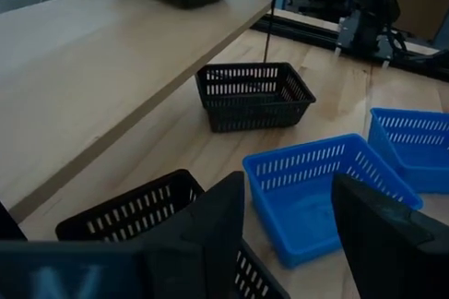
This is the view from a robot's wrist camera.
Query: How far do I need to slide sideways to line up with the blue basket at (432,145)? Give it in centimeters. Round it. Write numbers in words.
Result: Twenty-five centimetres to the right
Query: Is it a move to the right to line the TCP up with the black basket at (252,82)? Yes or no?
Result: No
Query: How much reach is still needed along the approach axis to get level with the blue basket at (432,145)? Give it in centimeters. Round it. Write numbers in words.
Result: Thirty-three centimetres
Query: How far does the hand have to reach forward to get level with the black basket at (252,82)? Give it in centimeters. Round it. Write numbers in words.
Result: Forty centimetres
